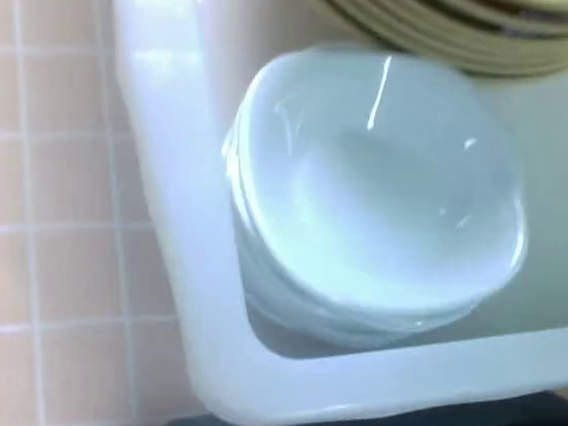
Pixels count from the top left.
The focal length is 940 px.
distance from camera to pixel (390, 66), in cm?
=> 42.1 centimetres
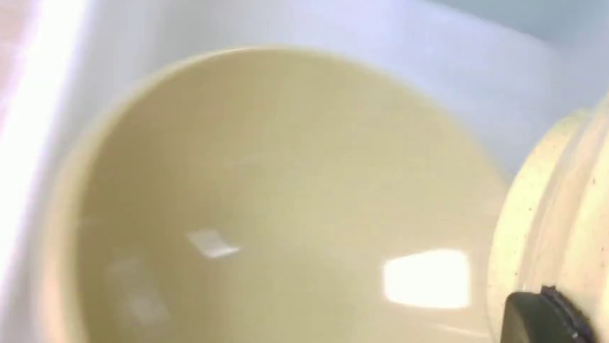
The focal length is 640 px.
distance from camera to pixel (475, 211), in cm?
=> 32.7 centimetres
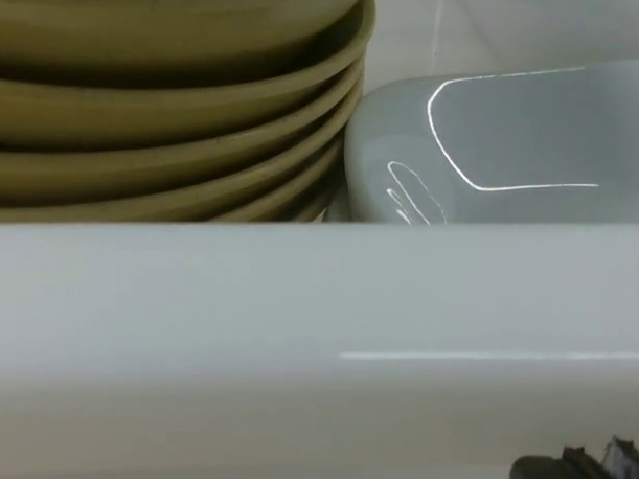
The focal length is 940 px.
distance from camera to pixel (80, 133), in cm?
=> 17.3 centimetres
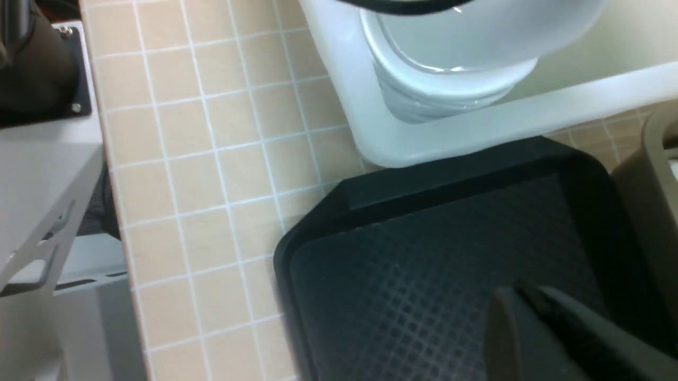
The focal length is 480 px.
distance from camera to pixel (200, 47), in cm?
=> 40.4 centimetres
